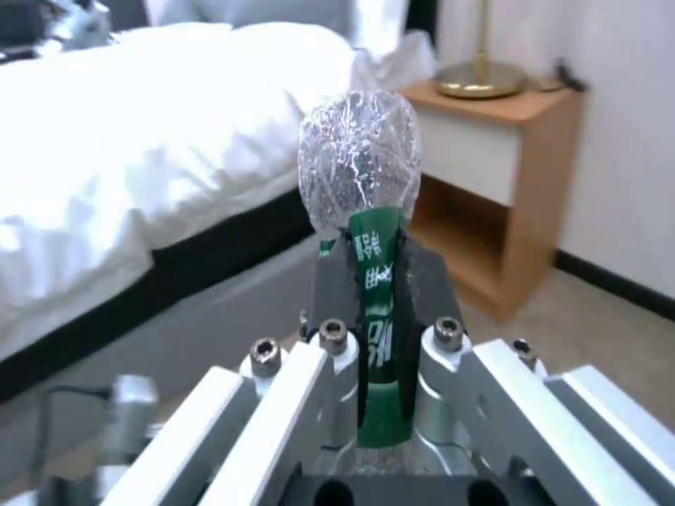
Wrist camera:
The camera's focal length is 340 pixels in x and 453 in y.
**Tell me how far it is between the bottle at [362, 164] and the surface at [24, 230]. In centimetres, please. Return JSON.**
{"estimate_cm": 69.8}

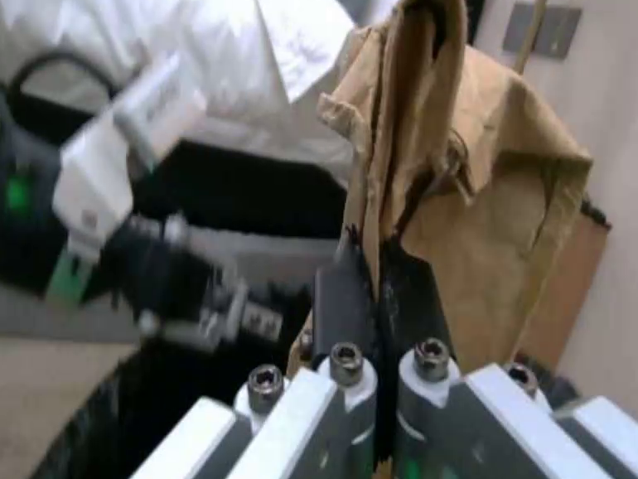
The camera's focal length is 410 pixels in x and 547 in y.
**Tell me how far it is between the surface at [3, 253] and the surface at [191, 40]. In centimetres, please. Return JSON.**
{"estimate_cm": 59.1}

